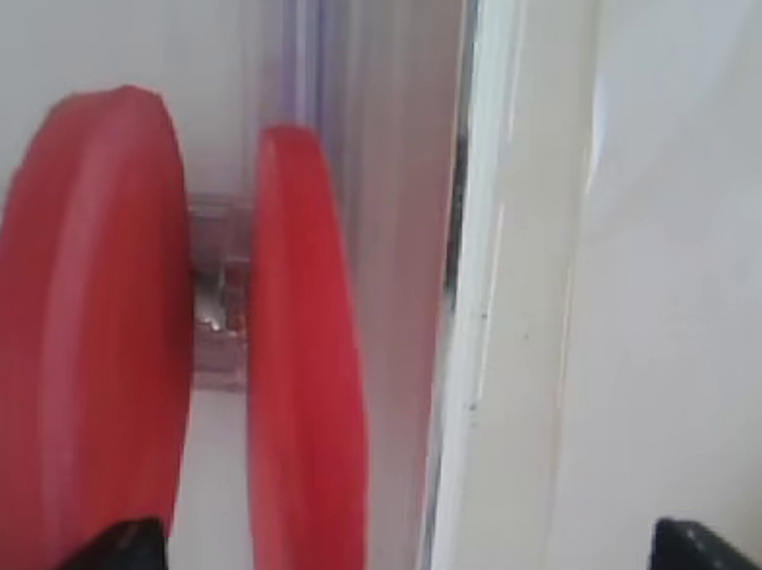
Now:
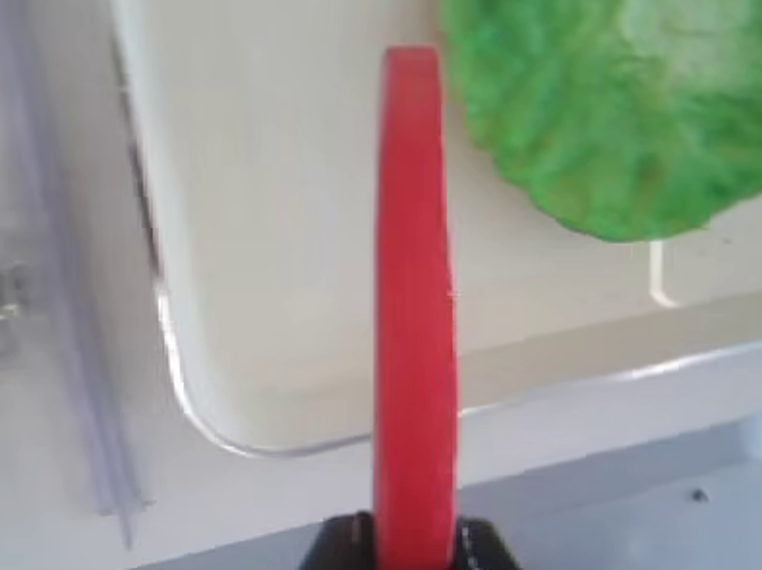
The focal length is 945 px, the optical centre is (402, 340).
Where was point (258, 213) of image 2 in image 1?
out of view
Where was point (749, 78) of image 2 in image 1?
out of view
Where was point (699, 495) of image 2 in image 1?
out of view
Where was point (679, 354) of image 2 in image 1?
out of view
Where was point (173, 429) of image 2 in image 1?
out of view
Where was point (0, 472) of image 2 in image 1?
out of view
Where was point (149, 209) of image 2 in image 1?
out of view
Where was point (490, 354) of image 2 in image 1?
out of view
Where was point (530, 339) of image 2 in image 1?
out of view
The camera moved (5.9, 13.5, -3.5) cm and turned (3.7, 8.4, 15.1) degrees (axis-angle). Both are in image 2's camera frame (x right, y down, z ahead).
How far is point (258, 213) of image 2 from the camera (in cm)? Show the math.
In image 1: out of view, so can't triangulate
Depth by eye: about 25.9 cm
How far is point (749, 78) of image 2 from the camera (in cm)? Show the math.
In image 1: out of view, so can't triangulate
Depth by eye: about 26.1 cm
